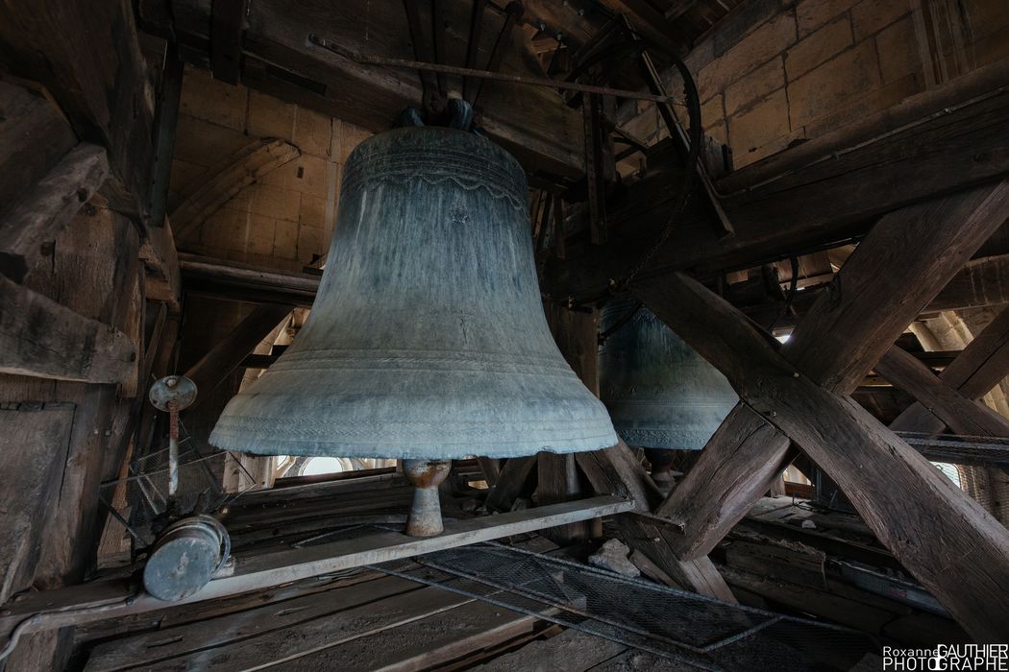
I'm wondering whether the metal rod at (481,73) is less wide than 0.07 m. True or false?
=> True.
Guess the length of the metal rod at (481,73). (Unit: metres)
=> 1.80
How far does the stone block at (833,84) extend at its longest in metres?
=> 0.74
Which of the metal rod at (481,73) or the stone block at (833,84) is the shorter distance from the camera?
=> metal rod
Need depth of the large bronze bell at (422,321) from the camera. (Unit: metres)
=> 2.32
